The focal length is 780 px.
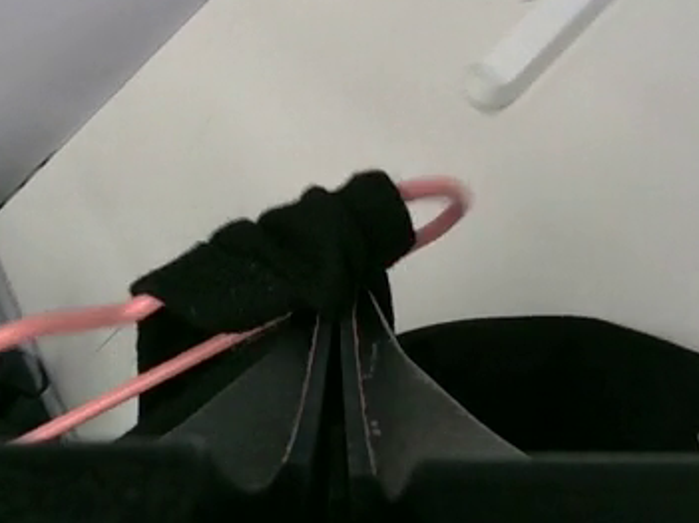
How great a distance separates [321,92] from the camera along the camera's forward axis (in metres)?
0.587

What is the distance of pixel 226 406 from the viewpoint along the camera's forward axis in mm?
91

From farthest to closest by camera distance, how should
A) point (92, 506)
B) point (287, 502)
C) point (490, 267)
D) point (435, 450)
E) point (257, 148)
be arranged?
point (257, 148) → point (490, 267) → point (435, 450) → point (287, 502) → point (92, 506)

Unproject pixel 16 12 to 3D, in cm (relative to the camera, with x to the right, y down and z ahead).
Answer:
(-29.0, -21.7, 66.2)

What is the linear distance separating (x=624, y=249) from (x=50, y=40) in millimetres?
536

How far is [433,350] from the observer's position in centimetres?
44.2

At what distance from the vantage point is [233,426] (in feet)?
0.278

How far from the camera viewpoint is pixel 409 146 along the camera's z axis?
0.532m

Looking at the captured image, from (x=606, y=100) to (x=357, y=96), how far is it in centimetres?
18.0

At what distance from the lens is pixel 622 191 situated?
1.487 feet

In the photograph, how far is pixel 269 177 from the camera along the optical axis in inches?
22.69

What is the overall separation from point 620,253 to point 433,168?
137mm

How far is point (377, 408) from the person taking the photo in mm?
90

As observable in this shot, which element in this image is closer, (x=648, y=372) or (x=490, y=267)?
(x=648, y=372)

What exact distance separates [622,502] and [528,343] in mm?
403

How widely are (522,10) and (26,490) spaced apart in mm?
549

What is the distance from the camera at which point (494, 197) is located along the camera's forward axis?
1.604 ft

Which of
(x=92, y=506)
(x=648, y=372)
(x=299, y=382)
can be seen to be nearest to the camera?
(x=92, y=506)

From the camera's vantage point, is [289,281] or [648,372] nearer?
[289,281]

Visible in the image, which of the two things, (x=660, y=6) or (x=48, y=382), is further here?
(x=48, y=382)

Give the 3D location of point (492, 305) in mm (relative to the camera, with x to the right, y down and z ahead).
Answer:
(85, 26, 463)

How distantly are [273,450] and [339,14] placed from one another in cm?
57.5

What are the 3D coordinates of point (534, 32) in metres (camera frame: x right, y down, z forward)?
(0.120, -0.148, 0.496)
